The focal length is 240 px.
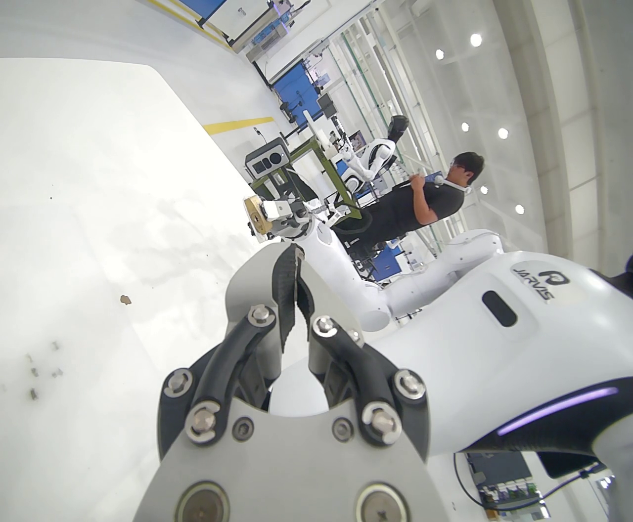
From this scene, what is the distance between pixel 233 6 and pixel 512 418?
5.44 meters

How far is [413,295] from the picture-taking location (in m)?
0.58

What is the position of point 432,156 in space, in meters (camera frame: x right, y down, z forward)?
(3.027, -2.439, 5.247)

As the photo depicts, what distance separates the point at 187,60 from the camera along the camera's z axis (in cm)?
246.6

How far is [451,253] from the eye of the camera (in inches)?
21.01

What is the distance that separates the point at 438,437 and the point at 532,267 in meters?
0.28

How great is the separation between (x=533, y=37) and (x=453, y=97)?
5.599 feet

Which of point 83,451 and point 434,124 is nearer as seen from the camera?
point 83,451

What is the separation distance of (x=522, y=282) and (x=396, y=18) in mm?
6360

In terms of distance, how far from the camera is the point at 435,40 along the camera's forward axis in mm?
3923

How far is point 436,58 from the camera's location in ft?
13.52

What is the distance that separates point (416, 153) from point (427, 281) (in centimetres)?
590.9

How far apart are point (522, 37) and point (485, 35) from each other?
595 mm

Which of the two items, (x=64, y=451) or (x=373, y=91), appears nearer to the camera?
(x=64, y=451)

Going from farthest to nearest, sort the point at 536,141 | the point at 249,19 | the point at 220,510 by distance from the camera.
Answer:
the point at 249,19 → the point at 536,141 → the point at 220,510

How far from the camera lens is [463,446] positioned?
323mm

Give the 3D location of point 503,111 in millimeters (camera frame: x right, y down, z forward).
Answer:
(3372, -2503, 3622)

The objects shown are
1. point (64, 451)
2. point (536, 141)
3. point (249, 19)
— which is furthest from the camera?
point (249, 19)

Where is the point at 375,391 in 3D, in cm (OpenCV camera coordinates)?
(2.1, 3.5, 6.4)

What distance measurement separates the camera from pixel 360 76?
197.88 inches

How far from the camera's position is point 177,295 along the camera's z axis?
36.8cm

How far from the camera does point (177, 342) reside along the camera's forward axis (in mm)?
331

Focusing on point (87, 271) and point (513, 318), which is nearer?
point (87, 271)
